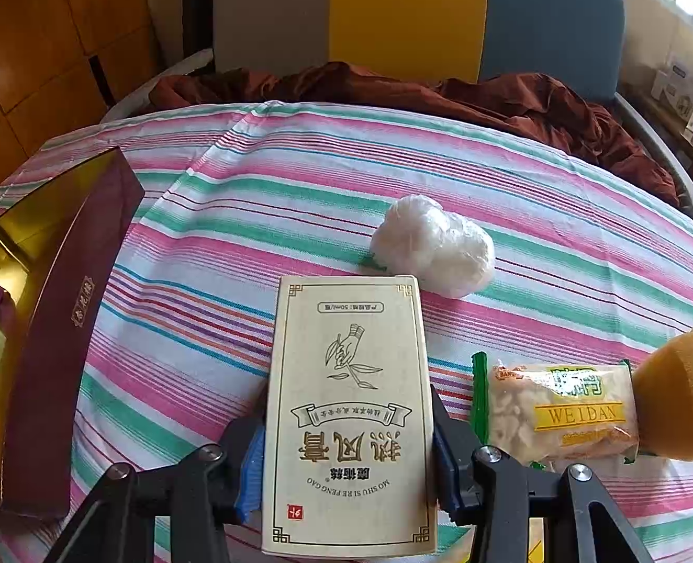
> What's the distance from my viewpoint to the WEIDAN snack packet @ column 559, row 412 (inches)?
4 in.
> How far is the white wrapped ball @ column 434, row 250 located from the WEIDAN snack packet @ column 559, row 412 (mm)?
97 mm.
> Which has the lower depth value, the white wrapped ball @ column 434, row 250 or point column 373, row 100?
The white wrapped ball @ column 434, row 250.
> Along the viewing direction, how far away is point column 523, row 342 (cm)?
16 cm.
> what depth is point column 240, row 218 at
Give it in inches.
8 in.
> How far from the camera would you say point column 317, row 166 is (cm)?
24 cm.
